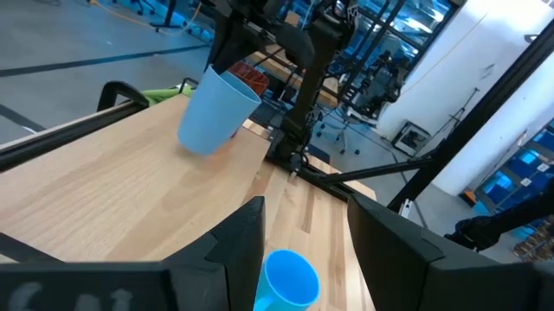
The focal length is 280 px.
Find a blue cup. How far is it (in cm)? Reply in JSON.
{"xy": [223, 102], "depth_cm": 33.0}
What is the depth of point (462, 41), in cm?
502.6
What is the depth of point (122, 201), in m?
0.274
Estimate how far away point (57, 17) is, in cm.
309.5
